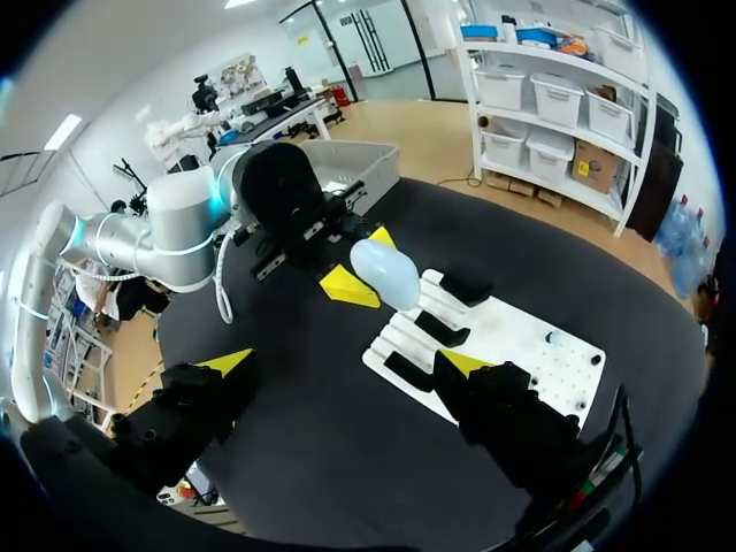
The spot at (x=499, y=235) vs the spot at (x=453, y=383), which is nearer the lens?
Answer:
the spot at (x=453, y=383)
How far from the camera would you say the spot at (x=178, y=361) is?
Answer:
392 millimetres
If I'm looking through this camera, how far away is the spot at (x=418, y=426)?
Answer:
222 millimetres
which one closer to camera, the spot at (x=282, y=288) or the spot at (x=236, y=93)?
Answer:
the spot at (x=282, y=288)
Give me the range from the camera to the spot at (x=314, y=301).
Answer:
377 millimetres
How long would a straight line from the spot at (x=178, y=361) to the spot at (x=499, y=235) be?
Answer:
658 millimetres
